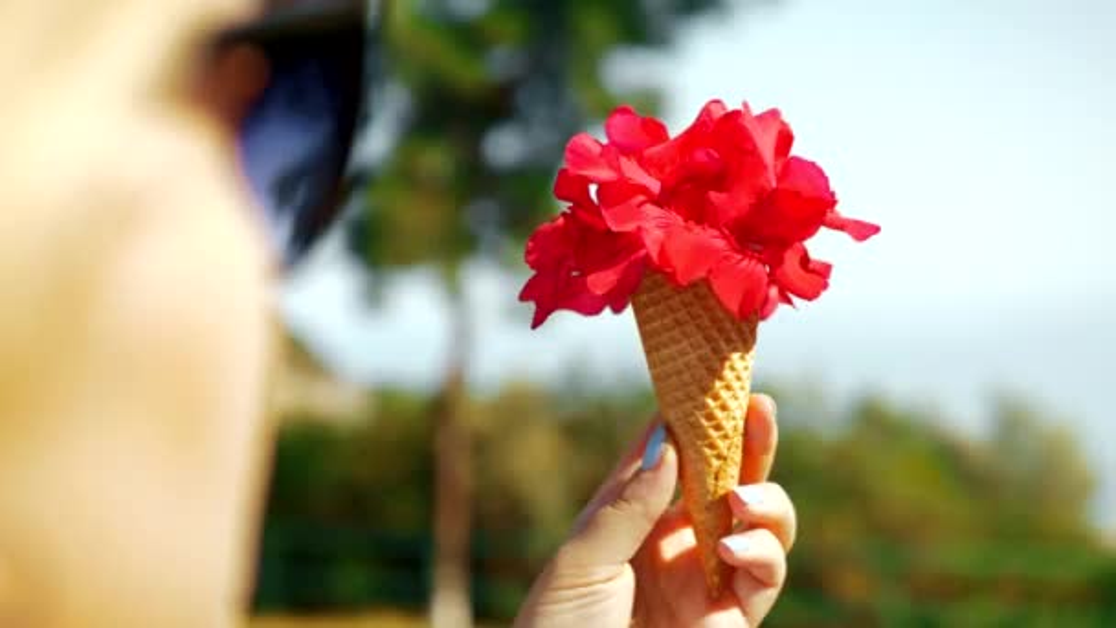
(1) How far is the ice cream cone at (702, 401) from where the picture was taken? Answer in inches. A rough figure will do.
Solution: 32 in
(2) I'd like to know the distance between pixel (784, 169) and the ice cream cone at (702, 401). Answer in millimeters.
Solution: 83 mm
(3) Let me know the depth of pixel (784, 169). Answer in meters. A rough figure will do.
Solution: 0.80 m
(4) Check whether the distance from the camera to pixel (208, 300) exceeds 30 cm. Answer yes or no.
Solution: Yes
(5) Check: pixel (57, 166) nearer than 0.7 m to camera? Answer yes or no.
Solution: Yes
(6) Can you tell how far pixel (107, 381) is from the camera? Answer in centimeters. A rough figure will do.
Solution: 56 cm
